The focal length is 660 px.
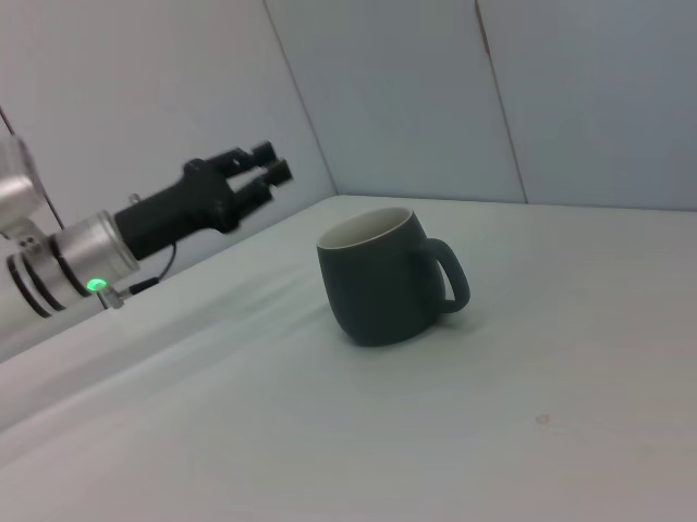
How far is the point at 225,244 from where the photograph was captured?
954 mm

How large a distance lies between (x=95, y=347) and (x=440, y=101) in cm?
47.7

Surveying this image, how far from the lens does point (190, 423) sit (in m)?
0.514

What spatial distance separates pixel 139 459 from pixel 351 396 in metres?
0.164

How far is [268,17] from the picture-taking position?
3.098 feet

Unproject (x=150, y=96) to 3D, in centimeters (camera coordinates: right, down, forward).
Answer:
(-26.8, -21.8, 86.9)

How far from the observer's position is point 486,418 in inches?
15.70

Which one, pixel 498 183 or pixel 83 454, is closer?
pixel 83 454

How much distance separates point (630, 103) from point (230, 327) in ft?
1.385

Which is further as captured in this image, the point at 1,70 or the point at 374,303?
the point at 1,70

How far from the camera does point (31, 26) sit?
0.781 m

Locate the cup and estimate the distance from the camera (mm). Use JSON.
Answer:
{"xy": [382, 280], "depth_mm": 501}

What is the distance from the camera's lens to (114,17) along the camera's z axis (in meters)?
0.832

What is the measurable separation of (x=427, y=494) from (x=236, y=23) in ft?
2.476

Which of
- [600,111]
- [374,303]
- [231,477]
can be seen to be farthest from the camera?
[600,111]

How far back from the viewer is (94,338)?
77.6 cm

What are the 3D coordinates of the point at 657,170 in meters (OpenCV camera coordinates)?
(0.258, -0.079, 0.569)

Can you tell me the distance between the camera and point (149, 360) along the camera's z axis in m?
0.659
